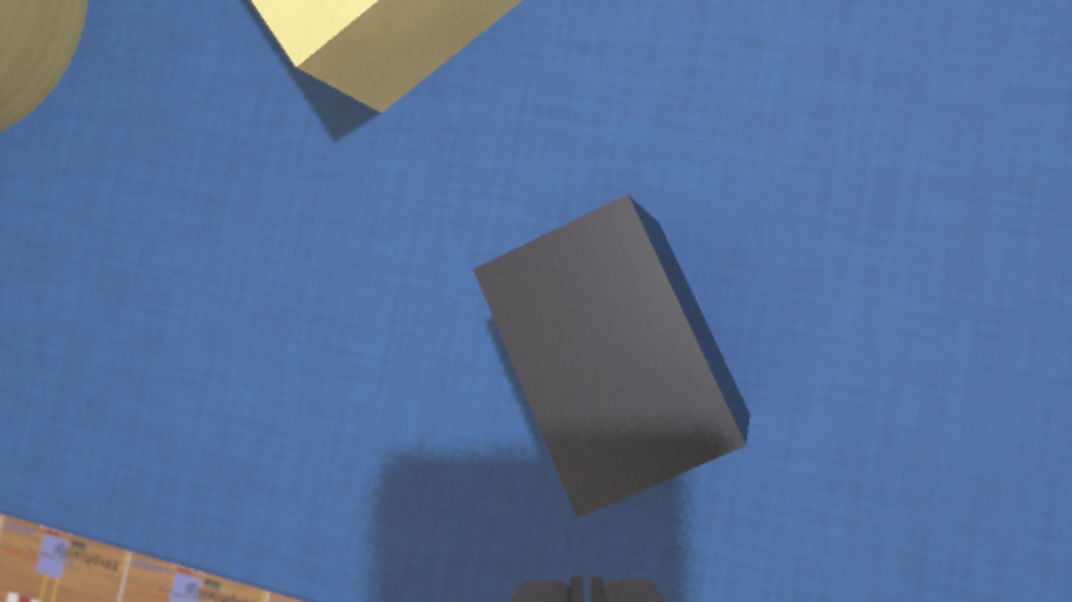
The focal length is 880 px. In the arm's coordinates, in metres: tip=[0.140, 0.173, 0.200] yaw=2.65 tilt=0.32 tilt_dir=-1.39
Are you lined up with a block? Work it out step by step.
Block: pixel (613, 355)
Where the gripper would land: (679, 451)
Offset right in the image: about -0.006 m
Offset up in the image: about 0.023 m
Image right, in the arm's axes = (cos(yaw), sin(yaw)) = (cos(2.65), sin(2.65)) = (-0.882, 0.472)
Image up, in the arm's axes = (-sin(yaw), cos(yaw)) = (-0.472, -0.882)
Move = offset right * image right + offset up * image up = -0.006 * (-0.882, 0.472) + 0.023 * (-0.472, -0.882) = (-0.006, -0.023) m
Target = tip + move = (0.140, 0.173) + (-0.006, -0.023) = (0.134, 0.150) m
Length of the move = sqrt((-0.006)^2 + (-0.023)^2) = 0.024 m
Lined up (within 0.02 m)? 0.024 >= 0.02, so no
